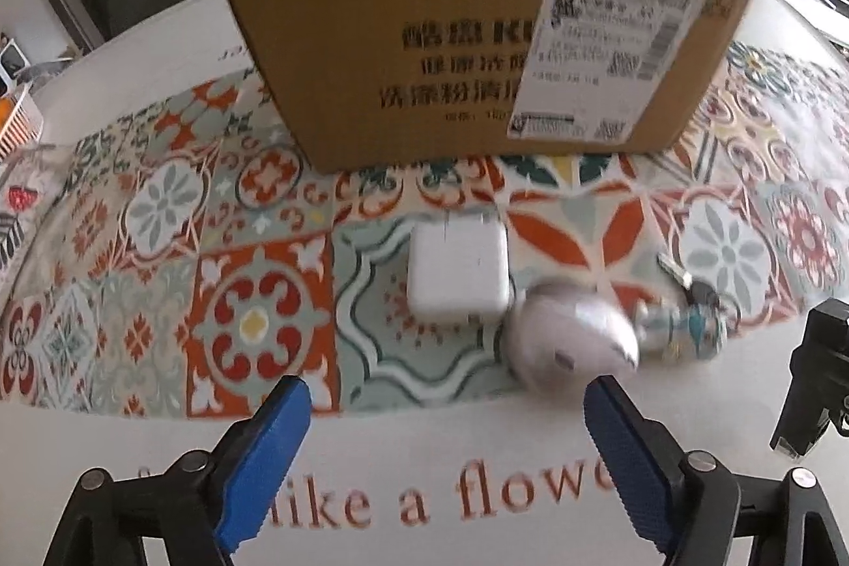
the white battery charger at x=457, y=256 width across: 1.7 inches.
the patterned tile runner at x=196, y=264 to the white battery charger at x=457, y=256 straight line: 6.4 inches.
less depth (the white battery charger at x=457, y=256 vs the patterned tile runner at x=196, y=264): The white battery charger.
